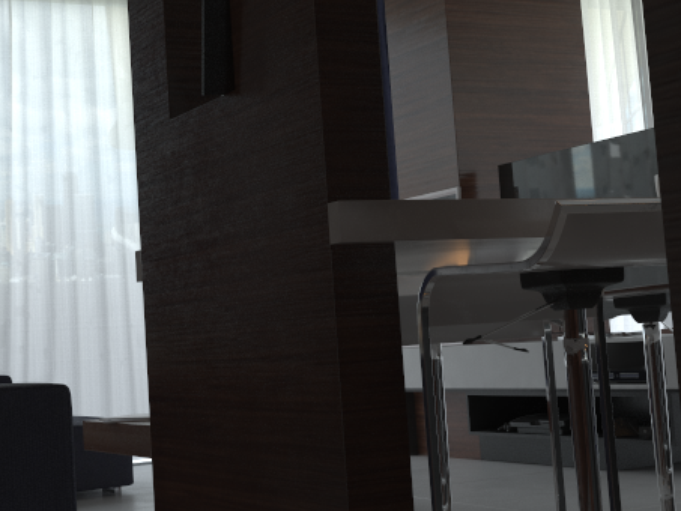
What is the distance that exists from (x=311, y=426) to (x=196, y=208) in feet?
1.69

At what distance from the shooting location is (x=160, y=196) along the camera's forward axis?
2.43 m

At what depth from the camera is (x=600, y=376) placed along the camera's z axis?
2.43 meters

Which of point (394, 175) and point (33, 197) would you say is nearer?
point (33, 197)

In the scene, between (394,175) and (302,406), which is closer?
(302,406)

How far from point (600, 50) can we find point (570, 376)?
549 centimetres

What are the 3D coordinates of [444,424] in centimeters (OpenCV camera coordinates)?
(21, 34, 272)

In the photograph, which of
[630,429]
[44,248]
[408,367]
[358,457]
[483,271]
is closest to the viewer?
[358,457]

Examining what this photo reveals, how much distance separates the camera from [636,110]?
717 cm

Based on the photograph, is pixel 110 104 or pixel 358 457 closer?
pixel 358 457

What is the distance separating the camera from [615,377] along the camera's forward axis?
199 inches

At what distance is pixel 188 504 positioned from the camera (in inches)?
92.6

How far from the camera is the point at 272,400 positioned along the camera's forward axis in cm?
206

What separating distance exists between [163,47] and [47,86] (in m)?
4.53

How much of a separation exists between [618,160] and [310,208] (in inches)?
140

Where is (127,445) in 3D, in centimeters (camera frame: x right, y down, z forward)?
(-68, 60, 421)

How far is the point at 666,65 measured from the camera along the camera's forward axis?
131 cm

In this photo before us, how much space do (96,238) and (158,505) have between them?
176 inches

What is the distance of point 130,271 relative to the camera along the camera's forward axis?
22.8 ft

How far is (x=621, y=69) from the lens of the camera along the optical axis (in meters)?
7.18

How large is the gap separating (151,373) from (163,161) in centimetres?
40

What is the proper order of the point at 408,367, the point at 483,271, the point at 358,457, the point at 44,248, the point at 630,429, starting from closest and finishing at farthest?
the point at 358,457 → the point at 483,271 → the point at 630,429 → the point at 408,367 → the point at 44,248

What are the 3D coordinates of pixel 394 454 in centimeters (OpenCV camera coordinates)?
(8, 28, 192)
